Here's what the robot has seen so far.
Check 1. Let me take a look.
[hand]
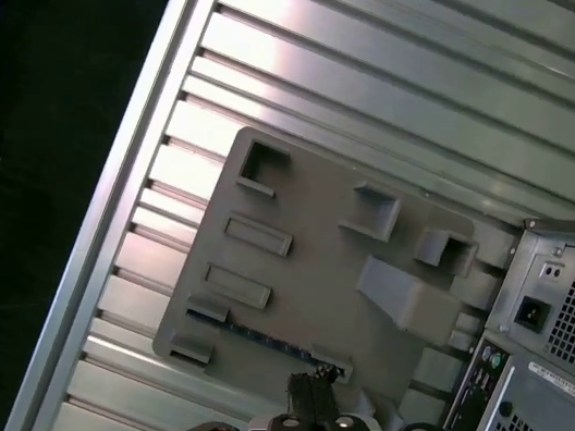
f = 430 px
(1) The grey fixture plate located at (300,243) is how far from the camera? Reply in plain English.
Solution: Estimated at 0.361 m.
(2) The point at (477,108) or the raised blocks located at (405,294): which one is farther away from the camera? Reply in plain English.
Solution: The point at (477,108) is further.
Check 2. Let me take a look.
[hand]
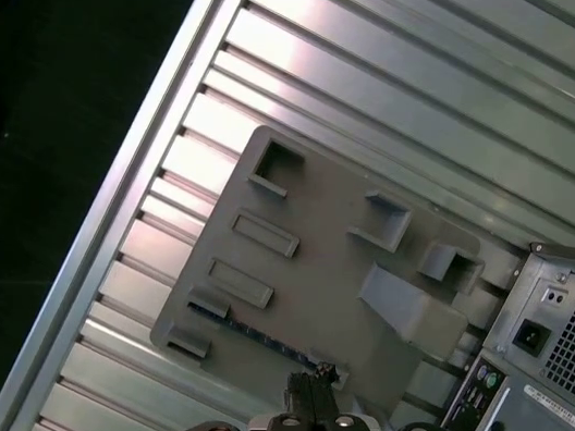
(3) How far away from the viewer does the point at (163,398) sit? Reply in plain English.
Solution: The camera is 0.366 m from the point at (163,398).
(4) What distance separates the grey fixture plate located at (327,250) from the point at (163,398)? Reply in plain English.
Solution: ~0.191 m
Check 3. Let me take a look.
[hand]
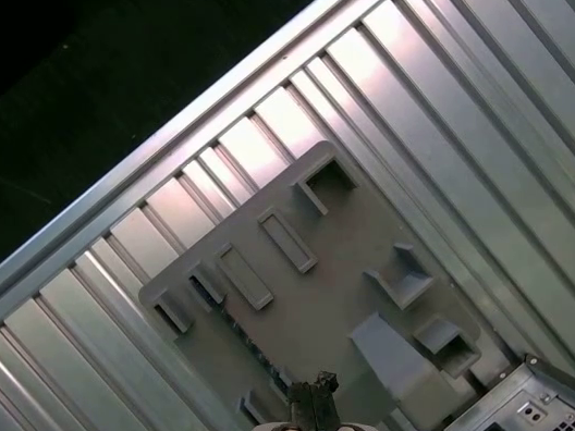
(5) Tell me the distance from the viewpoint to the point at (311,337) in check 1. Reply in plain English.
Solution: The depth is 0.362 m.
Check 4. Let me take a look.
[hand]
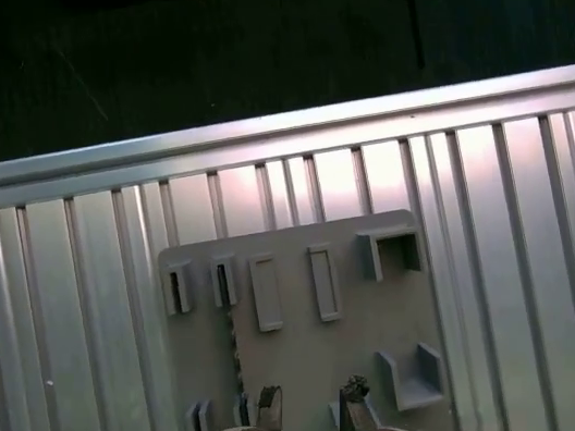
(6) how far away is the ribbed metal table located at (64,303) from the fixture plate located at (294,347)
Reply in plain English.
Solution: roughly 0.188 m
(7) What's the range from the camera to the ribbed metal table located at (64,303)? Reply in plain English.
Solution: Close to 0.342 m.
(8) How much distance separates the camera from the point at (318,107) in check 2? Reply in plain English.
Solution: The point at (318,107) in check 2 sits about 0.367 m away.
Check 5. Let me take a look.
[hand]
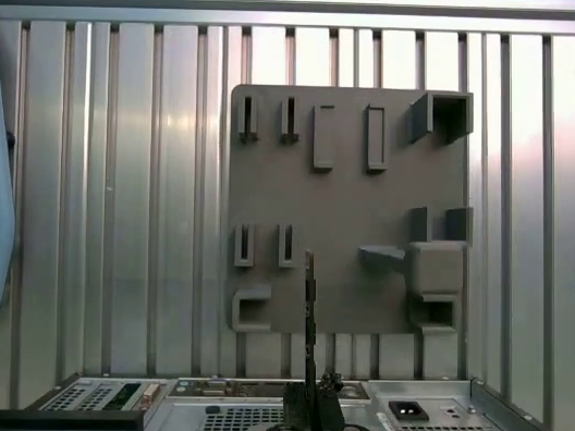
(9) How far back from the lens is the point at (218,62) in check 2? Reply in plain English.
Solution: Its depth is about 0.363 m.
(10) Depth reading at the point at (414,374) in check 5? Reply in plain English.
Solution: It's about 0.385 m away.
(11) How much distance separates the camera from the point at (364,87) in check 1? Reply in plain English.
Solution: Roughly 0.368 m from the viewpoint.
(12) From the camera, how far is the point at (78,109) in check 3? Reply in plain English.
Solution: The point at (78,109) in check 3 sits about 1.139 m away.
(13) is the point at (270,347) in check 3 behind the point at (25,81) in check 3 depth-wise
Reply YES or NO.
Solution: NO
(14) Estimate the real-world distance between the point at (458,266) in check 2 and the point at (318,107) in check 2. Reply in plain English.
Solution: Around 0.175 m, point to point.
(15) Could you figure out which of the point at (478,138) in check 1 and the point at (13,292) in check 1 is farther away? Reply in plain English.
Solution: The farther one is the point at (13,292) in check 1.
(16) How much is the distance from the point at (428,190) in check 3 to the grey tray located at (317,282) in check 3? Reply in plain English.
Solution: ~0.124 m
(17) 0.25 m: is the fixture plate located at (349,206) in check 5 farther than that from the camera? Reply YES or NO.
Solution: YES
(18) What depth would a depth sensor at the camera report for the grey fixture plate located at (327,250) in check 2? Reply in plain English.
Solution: Approximately 0.362 m.
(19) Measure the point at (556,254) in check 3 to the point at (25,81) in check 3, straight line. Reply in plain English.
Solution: Close to 1.261 m.
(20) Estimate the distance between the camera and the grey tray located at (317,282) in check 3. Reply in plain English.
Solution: That's 0.360 m.
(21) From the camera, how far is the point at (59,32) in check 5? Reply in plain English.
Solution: The depth is 0.380 m.
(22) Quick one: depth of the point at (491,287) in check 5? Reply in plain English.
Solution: Estimated at 0.388 m.
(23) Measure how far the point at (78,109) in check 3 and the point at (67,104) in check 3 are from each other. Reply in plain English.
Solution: I get 0.031 m.
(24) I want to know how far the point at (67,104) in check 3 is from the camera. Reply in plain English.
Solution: Looks like 1.137 m.
